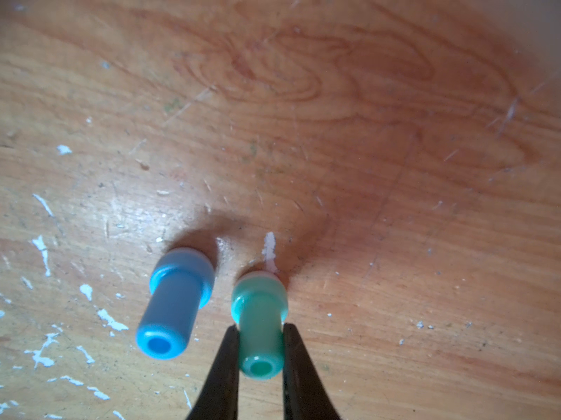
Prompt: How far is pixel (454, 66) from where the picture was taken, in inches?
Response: Approximately 3.2 in.

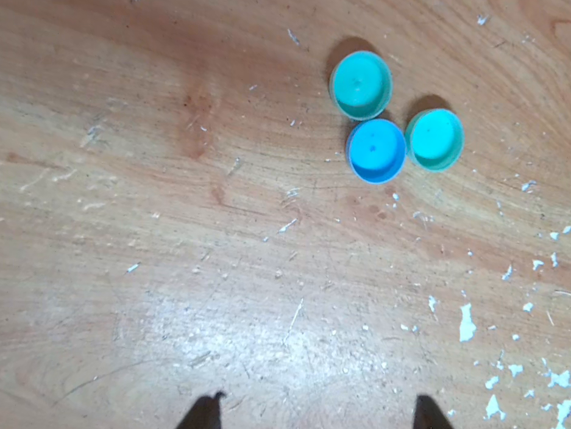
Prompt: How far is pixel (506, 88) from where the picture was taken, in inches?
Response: Approximately 7.4 in.

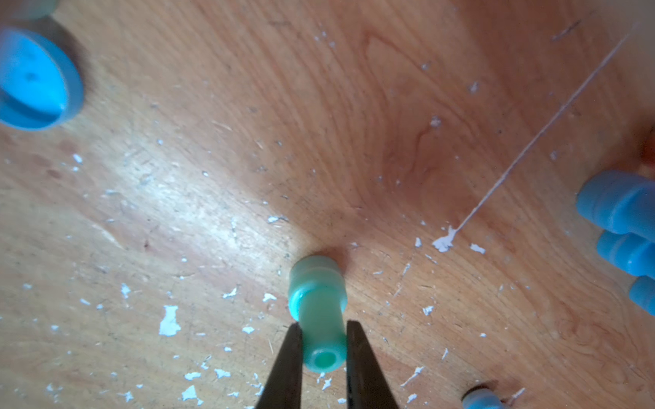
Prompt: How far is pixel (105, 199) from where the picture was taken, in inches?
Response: Approximately 3.7 in.

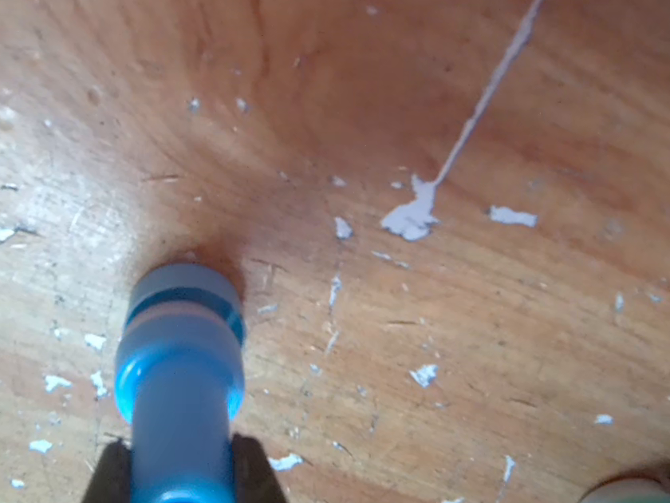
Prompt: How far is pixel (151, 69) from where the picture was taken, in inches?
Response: Approximately 3.5 in.

